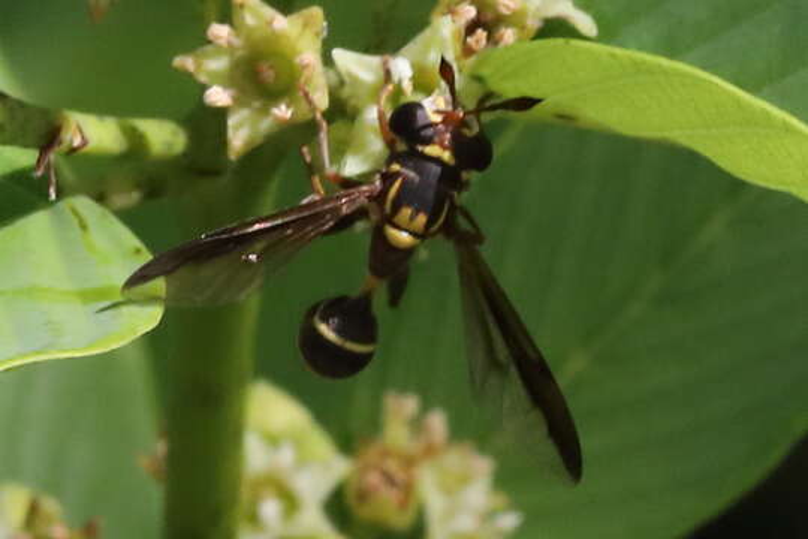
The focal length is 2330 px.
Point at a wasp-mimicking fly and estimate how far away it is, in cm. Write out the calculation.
Position in the image: (392, 244)
Opposite edges: (181, 244), (563, 397)
Size in pixels = √((563 − 181)² + (397 − 244)²) = 412 px
Real size ≈ 1.8 cm
Distance from the camera = focal length × real size / size in pixels = 2330 × 1.8 / 412 = 10.2 cm
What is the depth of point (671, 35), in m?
0.093
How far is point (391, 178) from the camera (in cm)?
10.2
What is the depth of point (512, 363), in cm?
10.3
